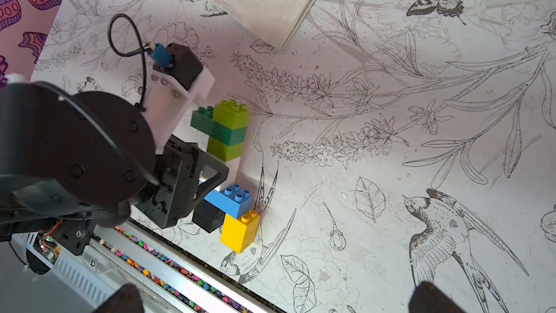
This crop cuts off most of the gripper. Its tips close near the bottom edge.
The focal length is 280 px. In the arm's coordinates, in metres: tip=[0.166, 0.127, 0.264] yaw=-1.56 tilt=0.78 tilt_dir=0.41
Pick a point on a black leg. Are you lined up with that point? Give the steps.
Black leg: pixel (207, 217)
Where the gripper would land, going straight down: (357, 240)
Error right in the picture ≈ -0.185 m
Error up in the picture ≈ 0.023 m
Picture right, in the arm's axes = (cos(yaw), sin(yaw)) = (cos(-1.56), sin(-1.56)) = (0.011, -1.000)
Picture up, in the arm's axes = (-sin(yaw), cos(yaw)) = (1.000, 0.011)
Move = error right × picture right + error up × picture up = -0.185 × (0.011, -1.000) + 0.023 × (1.000, 0.011) = (0.021, 0.185) m
Target = tip + move = (0.166, 0.127) + (0.021, 0.185) = (0.187, 0.312) m
Length of the move = √(0.021² + 0.185²) = 0.186 m
Lined up (within 0.02 m)? 0.186 ≥ 0.02, so no
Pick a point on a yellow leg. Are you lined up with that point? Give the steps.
Yellow leg: pixel (238, 232)
Where the gripper would land, going straight down: (357, 240)
Error right in the picture ≈ -0.139 m
Error up in the picture ≈ 0.007 m
Picture right, in the arm's axes = (cos(yaw), sin(yaw)) = (cos(-1.56), sin(-1.56)) = (0.011, -1.000)
Picture up, in the arm's axes = (-sin(yaw), cos(yaw)) = (1.000, 0.011)
Move = error right × picture right + error up × picture up = -0.139 × (0.011, -1.000) + 0.007 × (1.000, 0.011) = (0.005, 0.139) m
Target = tip + move = (0.166, 0.127) + (0.005, 0.139) = (0.171, 0.266) m
Length of the move = √(0.005² + 0.139²) = 0.139 m
Lined up (within 0.02 m)? 0.139 ≥ 0.02, so no
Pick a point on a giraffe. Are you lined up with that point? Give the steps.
Giraffe: pixel (226, 137)
Where the gripper would land, going straight down: (357, 240)
Error right in the picture ≈ -0.145 m
Error up in the picture ≈ 0.114 m
Picture right, in the arm's axes = (cos(yaw), sin(yaw)) = (cos(-1.56), sin(-1.56)) = (0.011, -1.000)
Picture up, in the arm's axes = (-sin(yaw), cos(yaw)) = (1.000, 0.011)
Move = error right × picture right + error up × picture up = -0.145 × (0.011, -1.000) + 0.114 × (1.000, 0.011) = (0.112, 0.146) m
Target = tip + move = (0.166, 0.127) + (0.112, 0.146) = (0.278, 0.273) m
Length of the move = √(0.112² + 0.146²) = 0.184 m
Lined up (within 0.02 m)? 0.184 ≥ 0.02, so no
